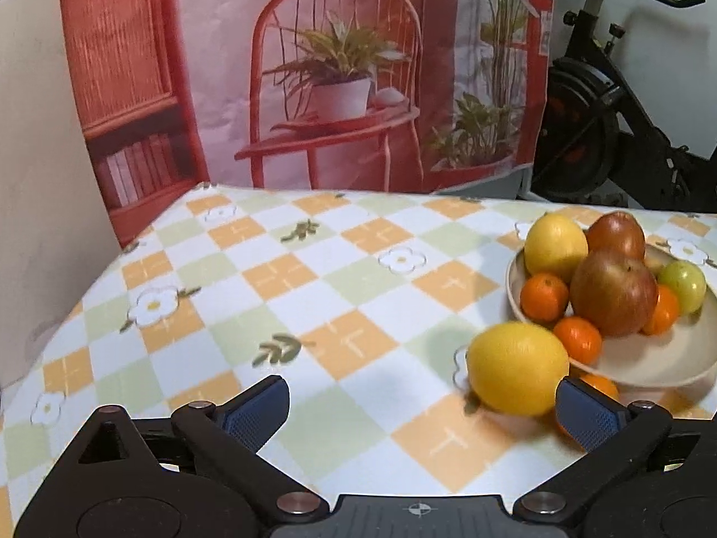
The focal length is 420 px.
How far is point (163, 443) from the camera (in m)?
0.081
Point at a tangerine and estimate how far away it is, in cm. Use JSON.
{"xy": [545, 293], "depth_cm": 30.0}
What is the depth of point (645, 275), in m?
0.266
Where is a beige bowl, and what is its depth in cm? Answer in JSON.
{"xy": [684, 356], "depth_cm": 27.8}
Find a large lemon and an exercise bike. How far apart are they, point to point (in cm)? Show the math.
Large lemon: pixel (517, 363), depth ≈ 22.5 cm
Exercise bike: pixel (585, 150), depth ≈ 126.8 cm
Difference across the image ≈ 69.6 cm
Depth difference = 126.8 - 22.5 = 104.3 cm
Total distance = √(difference across the image² + depth difference²) = √(69.6² + 104.3²) = 125.4 cm
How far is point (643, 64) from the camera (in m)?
1.206
